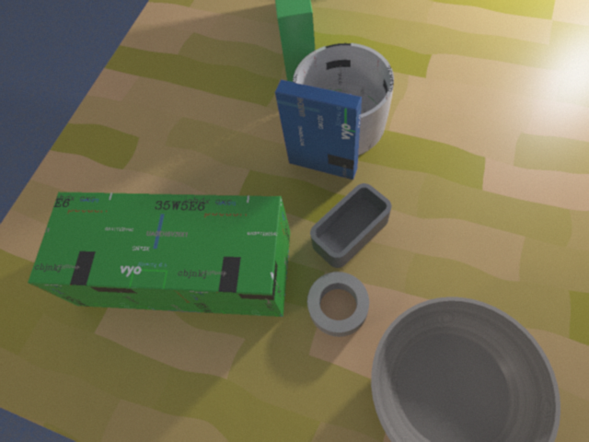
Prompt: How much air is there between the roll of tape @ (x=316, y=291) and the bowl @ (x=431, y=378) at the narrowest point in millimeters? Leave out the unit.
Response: 24

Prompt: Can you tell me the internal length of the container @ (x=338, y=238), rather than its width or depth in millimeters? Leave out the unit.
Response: 66

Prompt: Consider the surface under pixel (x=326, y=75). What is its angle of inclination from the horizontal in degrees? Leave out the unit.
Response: 88

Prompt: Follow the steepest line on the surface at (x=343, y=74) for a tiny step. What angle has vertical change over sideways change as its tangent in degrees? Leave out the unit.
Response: 87

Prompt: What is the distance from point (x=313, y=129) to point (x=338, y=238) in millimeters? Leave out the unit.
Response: 101

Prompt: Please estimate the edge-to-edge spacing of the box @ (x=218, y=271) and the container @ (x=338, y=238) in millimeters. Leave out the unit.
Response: 21

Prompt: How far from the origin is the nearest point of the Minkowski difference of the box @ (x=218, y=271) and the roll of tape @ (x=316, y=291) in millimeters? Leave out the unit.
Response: 22

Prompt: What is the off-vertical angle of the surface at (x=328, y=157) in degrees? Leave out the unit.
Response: 0

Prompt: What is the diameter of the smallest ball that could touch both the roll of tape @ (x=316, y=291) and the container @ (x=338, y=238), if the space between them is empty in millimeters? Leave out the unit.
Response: 10

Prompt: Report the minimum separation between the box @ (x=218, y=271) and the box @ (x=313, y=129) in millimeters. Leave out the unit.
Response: 72

